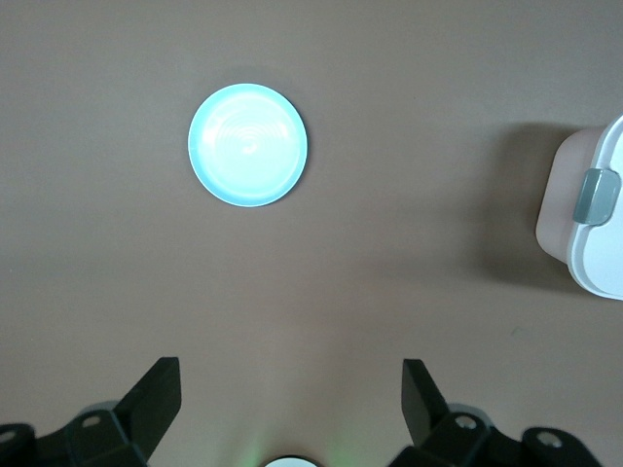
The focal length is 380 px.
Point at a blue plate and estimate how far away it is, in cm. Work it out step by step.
Location: (247, 138)
Edges: (247, 84), (247, 206)
Size in the image = 206 − 84 = 122 px
True size ≈ 18.4 cm
Distance from the camera = focal length × true size / size in the image = 380 × 18.4 / 122 = 57.3 cm
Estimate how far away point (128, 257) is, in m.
0.639
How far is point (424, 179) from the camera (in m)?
0.590
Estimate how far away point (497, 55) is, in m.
0.548
